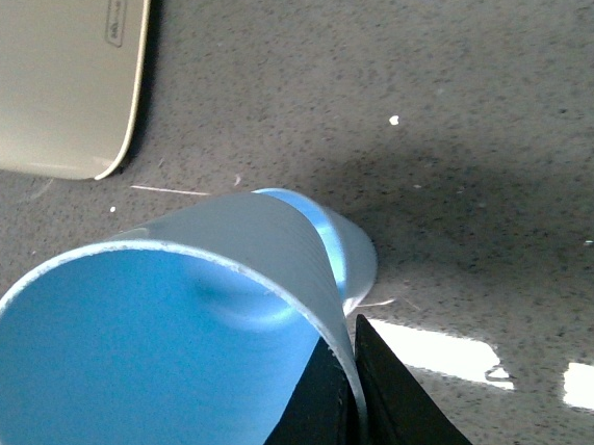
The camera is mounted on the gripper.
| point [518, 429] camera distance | 211 millimetres |
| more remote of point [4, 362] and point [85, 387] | point [85, 387] |
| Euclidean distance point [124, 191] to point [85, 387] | 263 millimetres |
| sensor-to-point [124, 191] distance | 344 millimetres |
